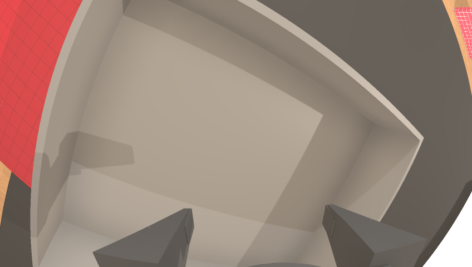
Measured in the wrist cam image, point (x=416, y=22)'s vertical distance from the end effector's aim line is 166 mm up.
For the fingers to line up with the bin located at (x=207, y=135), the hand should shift 38 mm to the left.
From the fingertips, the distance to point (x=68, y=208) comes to 177 mm.
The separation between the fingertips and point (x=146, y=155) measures 105 mm.
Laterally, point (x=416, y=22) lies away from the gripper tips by 226 mm to the right.
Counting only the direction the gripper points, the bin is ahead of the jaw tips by 70 mm.
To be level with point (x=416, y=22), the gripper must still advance 150 mm.
